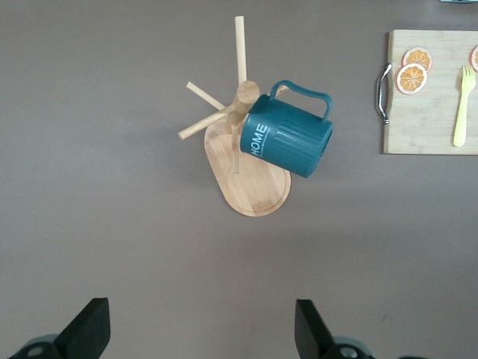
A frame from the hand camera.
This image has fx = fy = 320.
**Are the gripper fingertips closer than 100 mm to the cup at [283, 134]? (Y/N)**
N

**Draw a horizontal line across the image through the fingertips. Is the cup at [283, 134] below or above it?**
above

